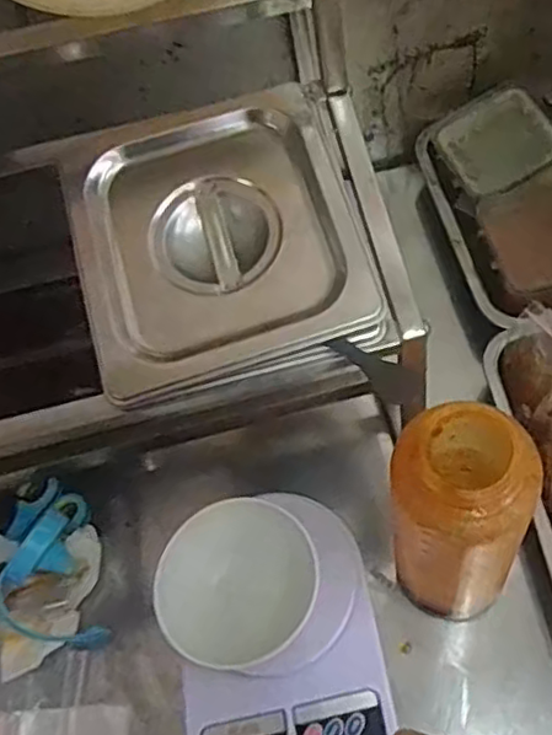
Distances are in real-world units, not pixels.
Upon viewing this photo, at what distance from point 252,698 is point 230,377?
240 mm

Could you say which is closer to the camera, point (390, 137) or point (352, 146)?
point (352, 146)

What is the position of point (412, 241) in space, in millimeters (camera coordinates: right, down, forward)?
(160, -148, 851)

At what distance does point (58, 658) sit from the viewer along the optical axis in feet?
1.94

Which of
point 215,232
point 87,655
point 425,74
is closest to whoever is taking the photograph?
point 215,232

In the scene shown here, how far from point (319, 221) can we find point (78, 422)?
0.571 feet

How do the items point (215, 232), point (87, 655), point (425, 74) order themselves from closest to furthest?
point (215, 232)
point (87, 655)
point (425, 74)

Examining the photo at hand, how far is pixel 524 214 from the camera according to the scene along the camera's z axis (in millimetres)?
645

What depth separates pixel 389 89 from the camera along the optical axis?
2.261 feet

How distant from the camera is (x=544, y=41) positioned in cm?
66.6

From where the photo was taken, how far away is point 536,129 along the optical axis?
0.68 meters

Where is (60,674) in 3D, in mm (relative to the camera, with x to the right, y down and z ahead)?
(-154, 223, 588)

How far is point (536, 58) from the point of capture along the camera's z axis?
681mm

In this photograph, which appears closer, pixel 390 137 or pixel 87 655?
pixel 87 655

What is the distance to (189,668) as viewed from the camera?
535 millimetres

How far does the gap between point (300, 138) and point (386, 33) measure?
0.26 metres

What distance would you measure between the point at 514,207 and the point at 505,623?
0.35 meters

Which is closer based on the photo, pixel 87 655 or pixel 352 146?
pixel 352 146

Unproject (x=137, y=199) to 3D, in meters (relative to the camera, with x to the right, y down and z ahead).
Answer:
(-0.082, -0.102, 0.457)

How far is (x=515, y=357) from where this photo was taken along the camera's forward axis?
0.59 m

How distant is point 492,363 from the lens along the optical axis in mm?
602

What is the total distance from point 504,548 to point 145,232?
0.31 metres

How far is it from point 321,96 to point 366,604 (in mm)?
348
